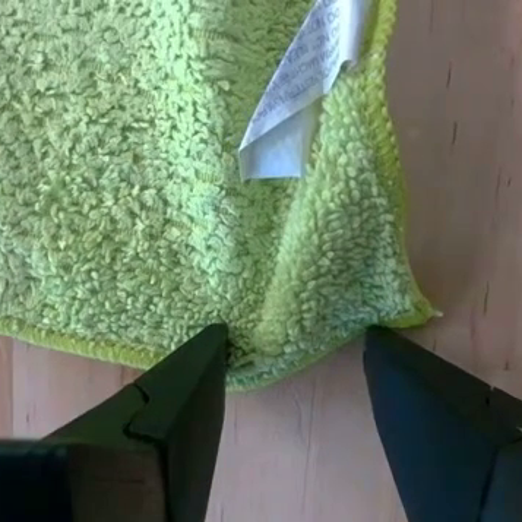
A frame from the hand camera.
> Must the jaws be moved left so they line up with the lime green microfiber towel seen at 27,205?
Yep.
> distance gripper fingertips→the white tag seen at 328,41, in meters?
0.065 m.
